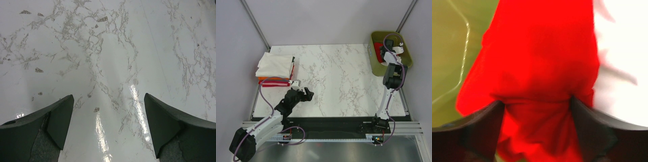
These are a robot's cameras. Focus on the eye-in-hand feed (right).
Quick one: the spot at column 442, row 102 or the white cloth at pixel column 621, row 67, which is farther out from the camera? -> The spot at column 442, row 102 is farther.
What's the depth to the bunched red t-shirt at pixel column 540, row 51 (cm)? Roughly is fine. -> It's 12 centimeters away.
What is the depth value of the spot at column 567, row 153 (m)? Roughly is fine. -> Approximately 0.13 meters.
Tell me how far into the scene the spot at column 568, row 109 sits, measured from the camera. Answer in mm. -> Somewhere near 138 millimeters.
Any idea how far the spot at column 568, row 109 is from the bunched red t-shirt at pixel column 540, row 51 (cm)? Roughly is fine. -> Best guess: 7 centimeters.
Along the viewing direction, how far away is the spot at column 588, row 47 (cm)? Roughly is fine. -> Maybe 12 centimeters.
